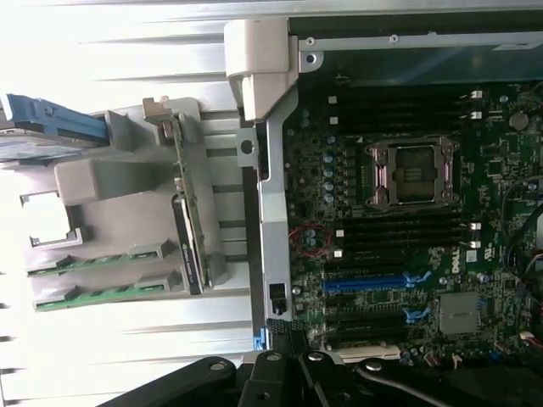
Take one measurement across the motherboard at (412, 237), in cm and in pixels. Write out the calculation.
Actual size ≈ 30.5 cm
Opposite edges: (412, 364), (413, 86)
Apparent size = √((413 - 412)² + (364 - 86)²) = 278 px
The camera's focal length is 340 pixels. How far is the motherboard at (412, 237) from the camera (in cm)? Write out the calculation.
Distance = focal length × actual size / apparent size = 340 × 30.5 / 278 = 37.3 cm
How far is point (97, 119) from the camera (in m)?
0.302
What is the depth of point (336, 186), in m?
0.351
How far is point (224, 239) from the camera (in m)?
0.372
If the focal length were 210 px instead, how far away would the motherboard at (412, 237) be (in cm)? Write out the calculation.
Distance = focal length × actual size / apparent size = 210 × 30.5 / 278 = 23.0 cm
